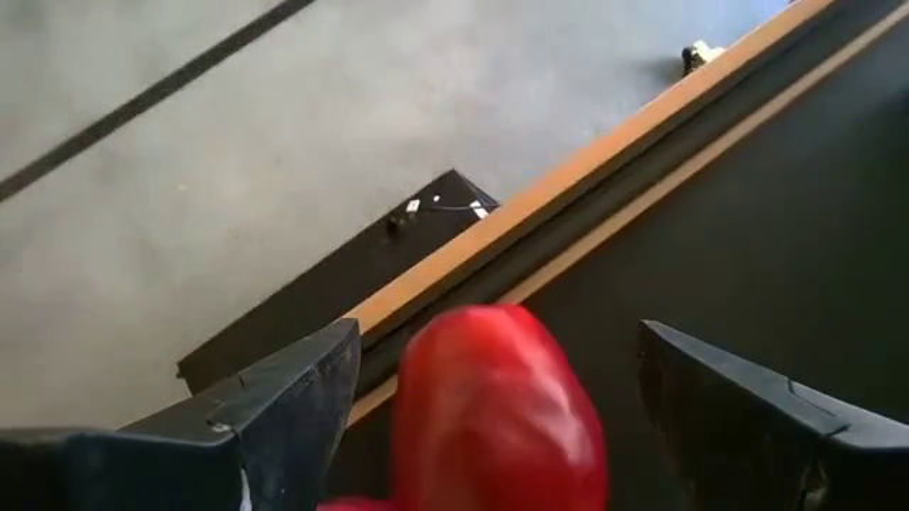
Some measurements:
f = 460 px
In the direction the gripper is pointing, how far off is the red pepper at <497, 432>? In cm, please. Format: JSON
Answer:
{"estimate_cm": 0.9}
